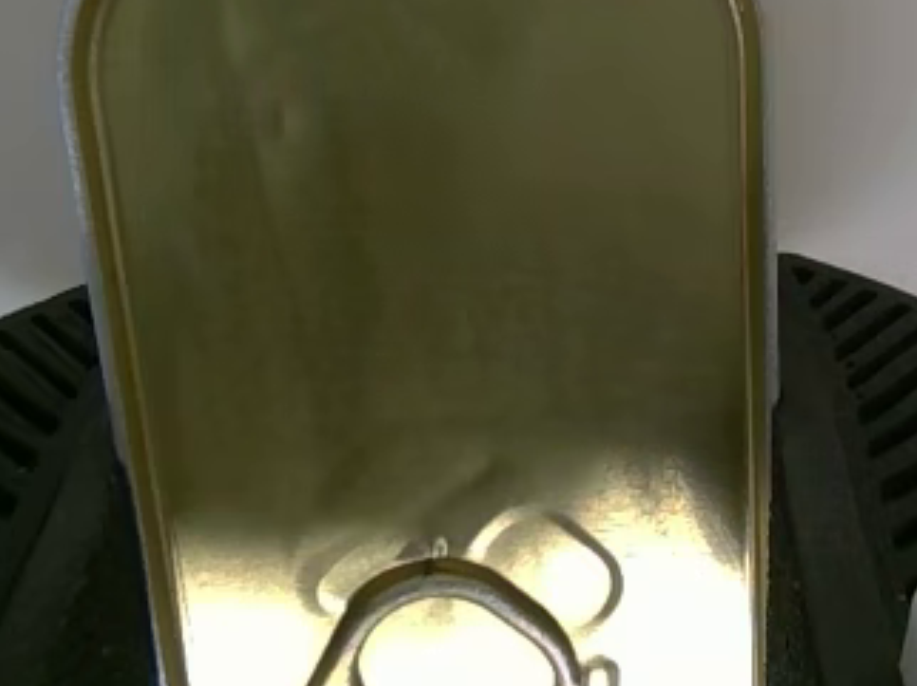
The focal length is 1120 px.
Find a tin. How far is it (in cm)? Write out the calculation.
Pixel: (420, 163)
Endpoints: (109, 390), (761, 360)
Apparent span = √((761 − 109)² + (390 − 360)²) = 653 px
Physical span ≈ 5.2 cm
Distance from the camera = focal length × physical span ÷ apparent span = 1120 × 5.2 ÷ 653 = 8.9 cm
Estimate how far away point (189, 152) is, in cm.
8.5
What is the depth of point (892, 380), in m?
0.094
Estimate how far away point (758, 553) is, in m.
0.095
